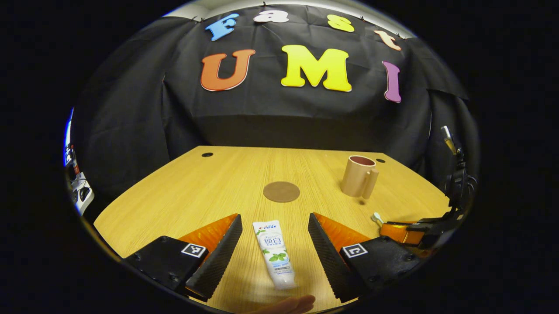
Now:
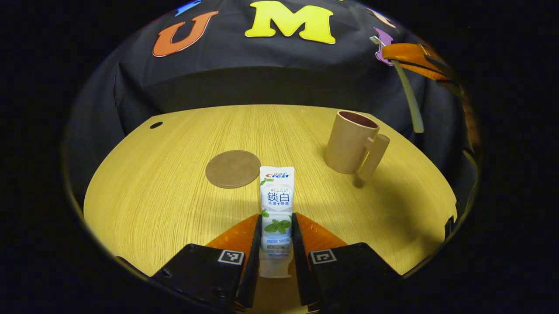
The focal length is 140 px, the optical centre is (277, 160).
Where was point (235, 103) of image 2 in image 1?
[273, 146]
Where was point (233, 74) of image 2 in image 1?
[273, 122]
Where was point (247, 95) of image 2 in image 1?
[283, 140]
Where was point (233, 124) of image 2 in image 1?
[275, 163]
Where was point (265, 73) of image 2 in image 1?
[298, 123]
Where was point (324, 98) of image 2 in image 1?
[343, 143]
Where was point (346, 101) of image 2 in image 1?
[361, 144]
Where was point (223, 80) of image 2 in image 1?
[265, 125]
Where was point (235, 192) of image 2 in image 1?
[285, 205]
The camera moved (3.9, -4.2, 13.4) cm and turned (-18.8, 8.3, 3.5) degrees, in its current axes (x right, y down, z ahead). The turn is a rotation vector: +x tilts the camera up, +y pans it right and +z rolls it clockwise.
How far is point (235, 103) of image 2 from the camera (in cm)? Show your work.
Same point in image 1: (273, 146)
Lens distortion: too large to triangulate
Depth ~ 52.2 cm
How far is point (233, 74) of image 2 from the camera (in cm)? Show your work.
Same point in image 1: (273, 122)
Lens distortion: too large to triangulate
Depth ~ 42.4 cm
